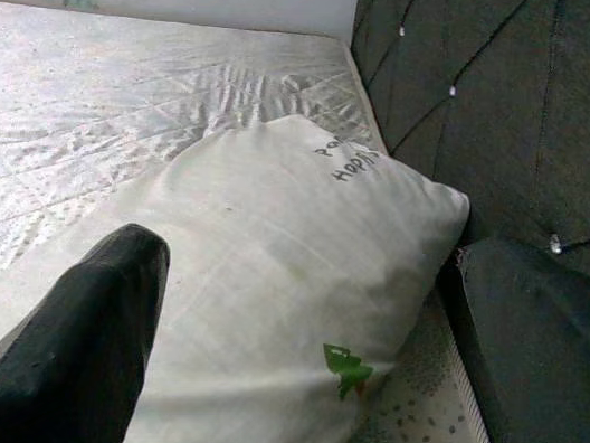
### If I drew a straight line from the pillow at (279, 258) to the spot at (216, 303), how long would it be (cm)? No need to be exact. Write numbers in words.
Seven centimetres

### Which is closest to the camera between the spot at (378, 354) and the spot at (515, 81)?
The spot at (378, 354)

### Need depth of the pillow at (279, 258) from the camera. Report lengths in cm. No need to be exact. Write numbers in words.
Thirty-six centimetres

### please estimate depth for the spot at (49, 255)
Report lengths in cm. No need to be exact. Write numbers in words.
Thirty-seven centimetres

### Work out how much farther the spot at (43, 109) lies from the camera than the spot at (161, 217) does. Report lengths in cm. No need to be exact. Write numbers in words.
Forty-two centimetres

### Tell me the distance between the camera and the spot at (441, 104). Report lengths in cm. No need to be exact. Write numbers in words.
Sixty-three centimetres

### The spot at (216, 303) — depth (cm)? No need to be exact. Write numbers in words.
Thirty-three centimetres

